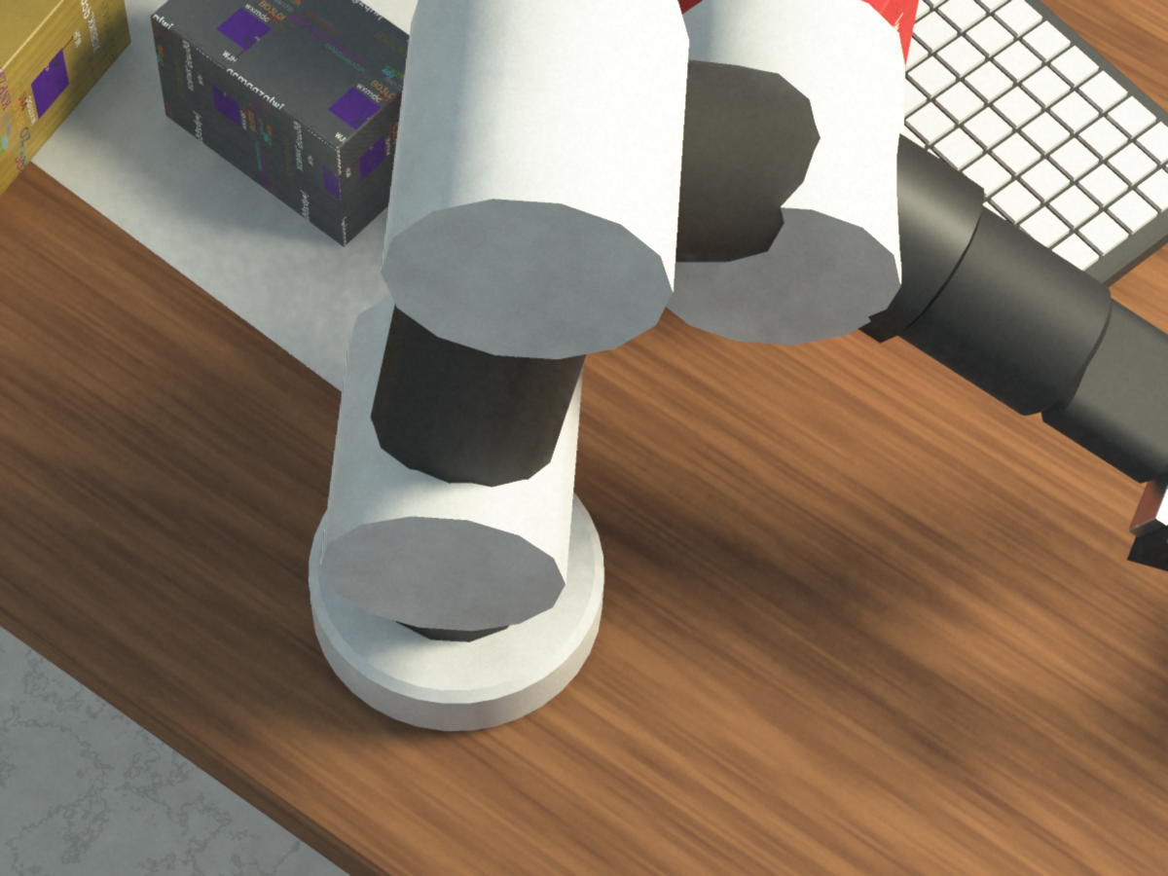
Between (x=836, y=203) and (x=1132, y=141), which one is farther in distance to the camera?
(x=1132, y=141)

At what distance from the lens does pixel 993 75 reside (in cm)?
141.1

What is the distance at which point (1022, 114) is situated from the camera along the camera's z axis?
1400 mm

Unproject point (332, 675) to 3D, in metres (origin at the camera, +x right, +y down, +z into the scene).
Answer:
(-0.106, 0.100, 1.265)

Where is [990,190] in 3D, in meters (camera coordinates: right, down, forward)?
(0.187, -0.114, 1.378)

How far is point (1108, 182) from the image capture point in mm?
1382

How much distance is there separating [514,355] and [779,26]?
7.55 inches

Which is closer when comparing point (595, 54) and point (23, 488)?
point (595, 54)

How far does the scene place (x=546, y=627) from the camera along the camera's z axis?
4.069 ft

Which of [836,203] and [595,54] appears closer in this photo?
[595,54]

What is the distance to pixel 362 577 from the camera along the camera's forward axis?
1.158 meters

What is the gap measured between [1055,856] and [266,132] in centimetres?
46.9

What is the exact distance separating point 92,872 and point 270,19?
1.012m

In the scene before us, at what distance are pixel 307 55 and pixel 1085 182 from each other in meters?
0.361

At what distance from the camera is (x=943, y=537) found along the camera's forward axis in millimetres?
1306

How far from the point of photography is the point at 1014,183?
4.529 feet

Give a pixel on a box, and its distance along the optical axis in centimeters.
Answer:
[290,97], 131.9 centimeters

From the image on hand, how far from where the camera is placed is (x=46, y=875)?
218.8 cm
